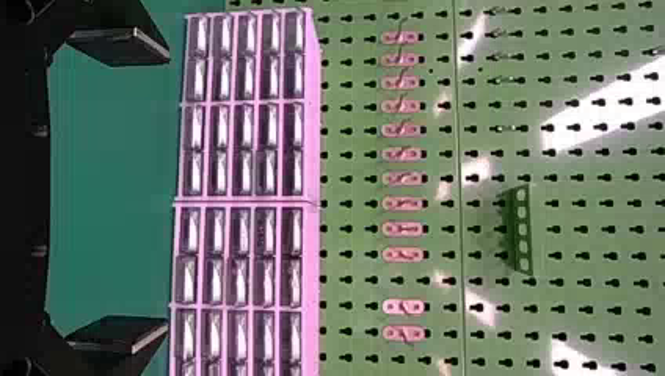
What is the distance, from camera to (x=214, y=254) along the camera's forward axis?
540mm

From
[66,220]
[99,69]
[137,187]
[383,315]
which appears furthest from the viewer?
[383,315]

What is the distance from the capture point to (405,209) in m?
0.670

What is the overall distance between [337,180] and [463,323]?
36.5 cm

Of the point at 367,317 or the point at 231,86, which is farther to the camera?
the point at 367,317

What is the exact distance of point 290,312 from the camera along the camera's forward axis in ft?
1.701

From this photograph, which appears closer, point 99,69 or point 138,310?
point 99,69

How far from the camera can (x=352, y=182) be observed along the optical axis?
27.07 inches

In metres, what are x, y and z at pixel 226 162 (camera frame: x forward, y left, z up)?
(0.555, 0.176, 0.048)

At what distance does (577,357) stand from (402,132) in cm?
53.2

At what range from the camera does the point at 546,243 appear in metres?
0.641

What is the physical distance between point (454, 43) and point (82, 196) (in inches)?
27.25

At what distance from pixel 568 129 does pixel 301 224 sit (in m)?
0.562

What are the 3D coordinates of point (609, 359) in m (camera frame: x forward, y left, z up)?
(0.610, -0.501, -0.307)

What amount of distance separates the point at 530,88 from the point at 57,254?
2.627 ft

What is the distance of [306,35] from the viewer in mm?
567

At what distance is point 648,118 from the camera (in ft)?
2.119

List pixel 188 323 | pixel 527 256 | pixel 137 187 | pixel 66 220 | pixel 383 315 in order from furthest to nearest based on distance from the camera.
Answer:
pixel 383 315, pixel 527 256, pixel 188 323, pixel 137 187, pixel 66 220

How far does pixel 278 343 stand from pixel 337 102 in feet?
1.534

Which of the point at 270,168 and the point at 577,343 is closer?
the point at 270,168

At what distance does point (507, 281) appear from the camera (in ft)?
2.119

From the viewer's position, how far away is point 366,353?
64.9 cm

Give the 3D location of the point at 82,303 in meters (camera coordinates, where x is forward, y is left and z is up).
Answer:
(0.375, 0.282, -0.126)
